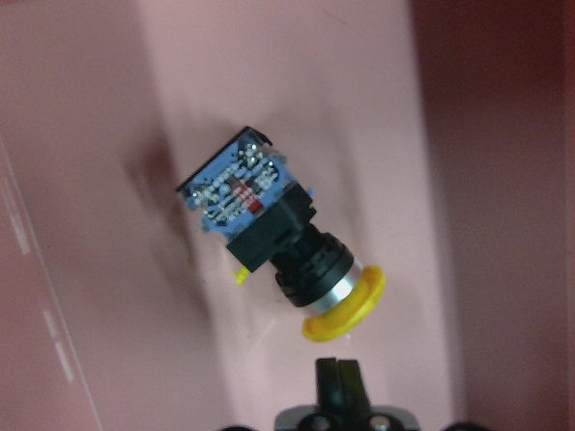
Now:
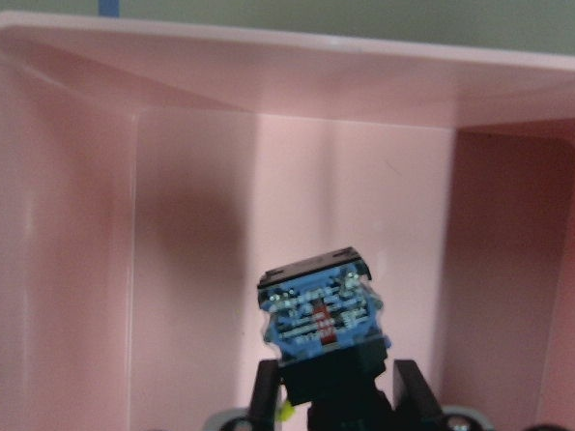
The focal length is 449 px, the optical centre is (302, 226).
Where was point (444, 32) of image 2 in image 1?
out of view
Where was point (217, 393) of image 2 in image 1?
[194, 348]
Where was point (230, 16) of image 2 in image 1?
out of view
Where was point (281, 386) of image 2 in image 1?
moved
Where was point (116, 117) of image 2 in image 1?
out of view
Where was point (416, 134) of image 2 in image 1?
out of view
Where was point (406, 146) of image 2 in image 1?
out of view
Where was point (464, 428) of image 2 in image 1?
on the gripper
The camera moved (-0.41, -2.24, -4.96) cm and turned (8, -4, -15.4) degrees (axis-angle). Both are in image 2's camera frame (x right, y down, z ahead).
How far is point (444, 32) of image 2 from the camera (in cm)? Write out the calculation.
In image 1: out of view, so can't triangulate
Depth by eye ≈ 21.7 cm
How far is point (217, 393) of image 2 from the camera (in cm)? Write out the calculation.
In image 1: (194, 348)
Lens distortion: small
With the camera's turn undone = (194, 348) rotated by (-8, 4, 15.4) degrees = (185, 384)
Disparity in x = 185 - 217 = -32 px
Pixels from centre = 185 - 302 = -117 px
Depth = (focal length × move right - pixels from centre × move ahead) / disparity = (449 × (-0.41) - (-117) × (-4.96)) / (-32) = (-184.09 - 580.32) / (-32) = -764.41 / (-32) = 23.9 cm
